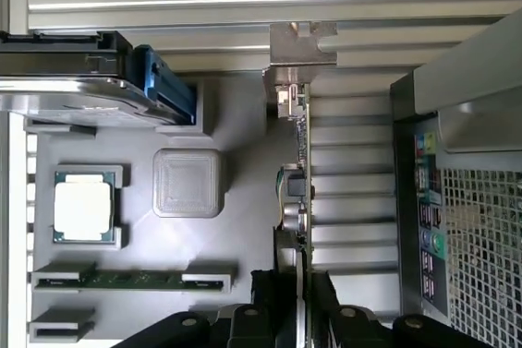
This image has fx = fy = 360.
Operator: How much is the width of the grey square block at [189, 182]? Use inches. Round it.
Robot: Roughly 1in.
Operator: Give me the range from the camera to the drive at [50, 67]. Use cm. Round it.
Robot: That's 14cm.
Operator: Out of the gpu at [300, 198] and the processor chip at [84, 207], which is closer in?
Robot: The gpu is nearer.
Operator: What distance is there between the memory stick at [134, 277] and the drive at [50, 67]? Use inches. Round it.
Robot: 7in
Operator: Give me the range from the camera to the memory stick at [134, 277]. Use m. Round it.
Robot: 0.27m or so.
